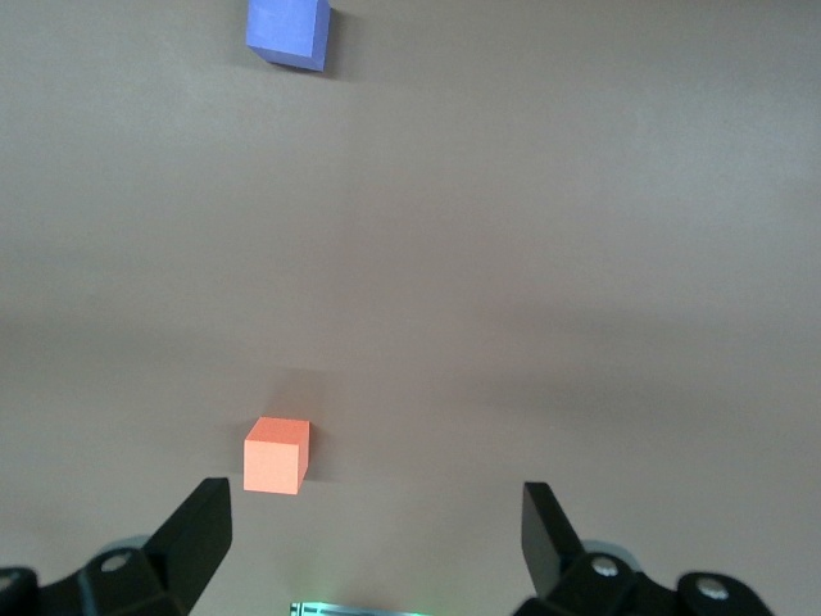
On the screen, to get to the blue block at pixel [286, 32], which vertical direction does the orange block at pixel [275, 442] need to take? Up
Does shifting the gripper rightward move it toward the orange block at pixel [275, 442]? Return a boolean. False
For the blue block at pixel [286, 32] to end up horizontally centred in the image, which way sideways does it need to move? Right
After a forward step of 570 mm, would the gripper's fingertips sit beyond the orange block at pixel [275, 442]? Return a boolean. True
